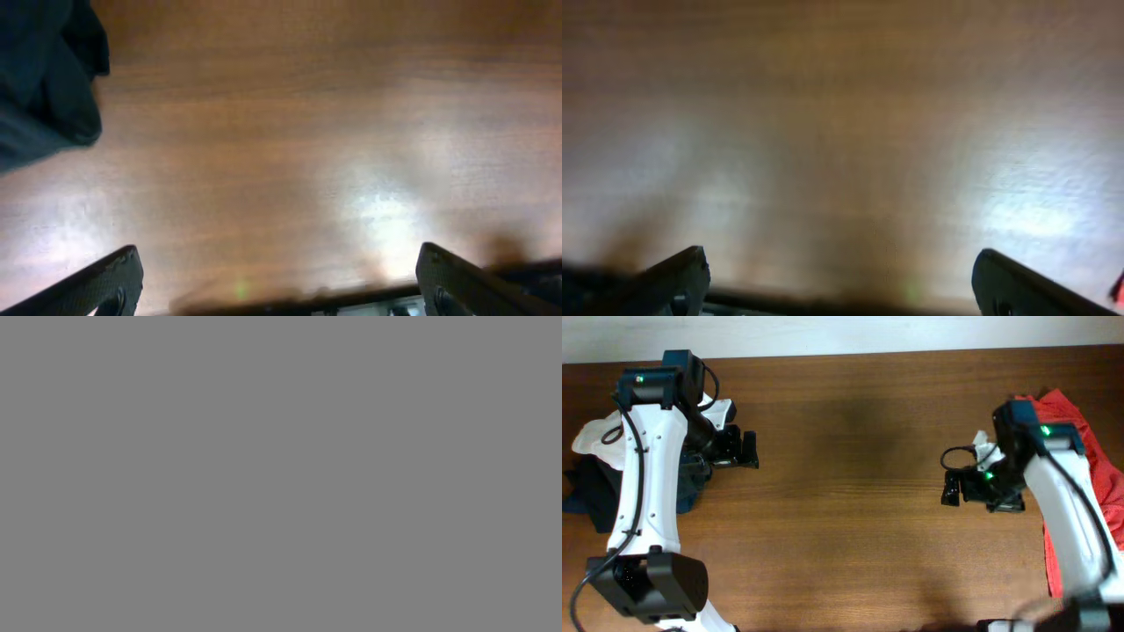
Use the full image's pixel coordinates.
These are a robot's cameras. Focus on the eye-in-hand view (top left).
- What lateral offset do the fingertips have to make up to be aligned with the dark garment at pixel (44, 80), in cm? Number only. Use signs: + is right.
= -13.3
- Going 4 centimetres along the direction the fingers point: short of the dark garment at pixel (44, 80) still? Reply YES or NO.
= YES.
